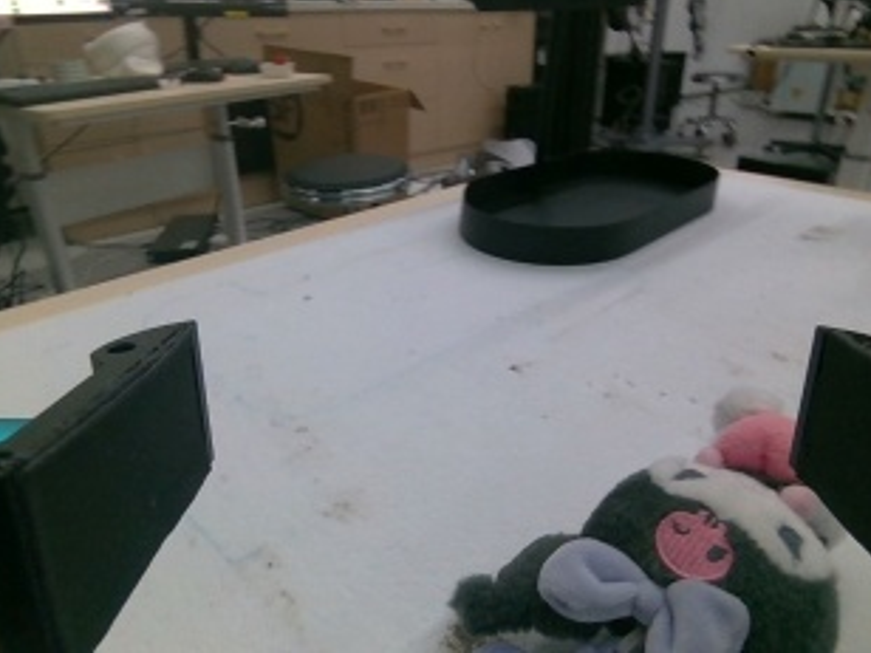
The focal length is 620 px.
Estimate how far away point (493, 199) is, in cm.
56.3
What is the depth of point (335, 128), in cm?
232.5
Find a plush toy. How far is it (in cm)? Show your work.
Pixel: (694, 569)
Edge pixels: (518, 555), (827, 555)
Size in the image = 827 - 518 = 309 px
True size: about 8.0 cm
Distance = focal length * true size / size in the image = 620 * 8.0 / 309 = 16.1 cm
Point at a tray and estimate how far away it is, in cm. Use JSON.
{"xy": [569, 210], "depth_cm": 56.9}
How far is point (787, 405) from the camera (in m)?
0.292
